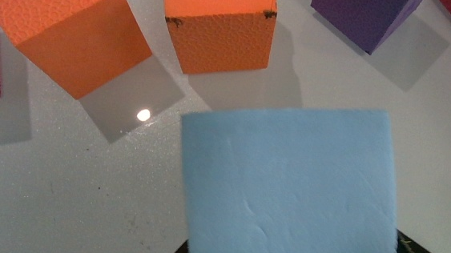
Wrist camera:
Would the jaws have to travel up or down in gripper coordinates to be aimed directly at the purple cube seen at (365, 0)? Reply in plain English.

In the end effector's frame, pointing straight at the purple cube seen at (365, 0) requires the gripper to move up.

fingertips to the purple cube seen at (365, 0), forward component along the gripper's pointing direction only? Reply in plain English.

Measured along the approach axis, the fingertips are short of the purple cube seen at (365, 0) by 15 cm.

